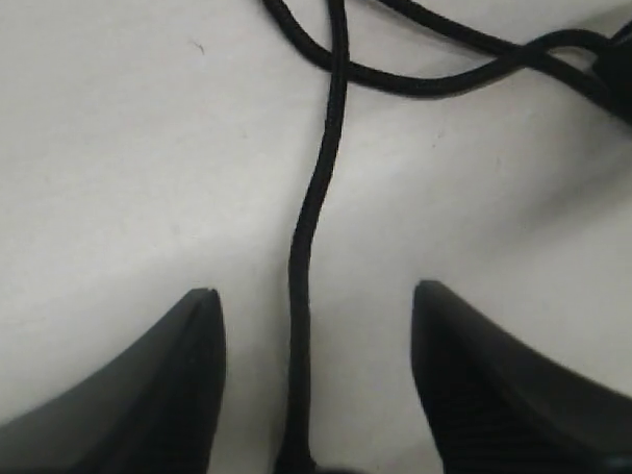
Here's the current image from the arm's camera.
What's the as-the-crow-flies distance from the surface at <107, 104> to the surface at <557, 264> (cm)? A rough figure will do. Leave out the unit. 17
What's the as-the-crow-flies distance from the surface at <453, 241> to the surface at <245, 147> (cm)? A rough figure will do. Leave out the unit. 8
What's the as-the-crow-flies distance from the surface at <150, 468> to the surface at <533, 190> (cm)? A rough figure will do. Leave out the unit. 17
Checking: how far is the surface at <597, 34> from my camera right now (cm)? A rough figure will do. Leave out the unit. 21
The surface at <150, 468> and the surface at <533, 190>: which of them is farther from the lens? surface at <533, 190>
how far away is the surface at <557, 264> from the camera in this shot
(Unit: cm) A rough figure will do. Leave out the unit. 20
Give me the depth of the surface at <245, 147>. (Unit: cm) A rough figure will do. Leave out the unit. 18
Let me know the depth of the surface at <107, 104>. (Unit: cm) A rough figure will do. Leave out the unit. 18
